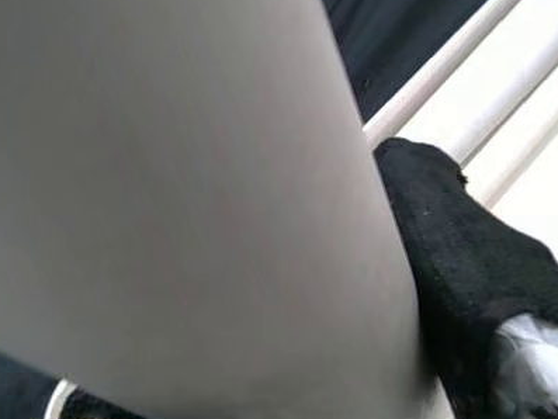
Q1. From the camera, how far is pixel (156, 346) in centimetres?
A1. approximately 6.5 centimetres

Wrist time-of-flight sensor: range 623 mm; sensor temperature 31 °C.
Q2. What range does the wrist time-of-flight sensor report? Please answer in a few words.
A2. 623 mm

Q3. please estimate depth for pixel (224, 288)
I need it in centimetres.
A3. approximately 6.2 centimetres

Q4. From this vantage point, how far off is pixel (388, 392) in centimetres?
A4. approximately 7.0 centimetres

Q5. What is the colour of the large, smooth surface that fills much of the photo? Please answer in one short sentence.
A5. The large, smooth surface is grey.

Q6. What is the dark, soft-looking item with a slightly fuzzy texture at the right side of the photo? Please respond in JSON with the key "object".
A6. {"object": "piece of dark fabric"}

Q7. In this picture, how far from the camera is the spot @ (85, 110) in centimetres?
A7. approximately 4.5 centimetres

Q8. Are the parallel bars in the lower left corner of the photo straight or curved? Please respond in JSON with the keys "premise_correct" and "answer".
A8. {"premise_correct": false, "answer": "The parallel bars are in the upper right of the photo, not the lower left corner, and they are straight."}

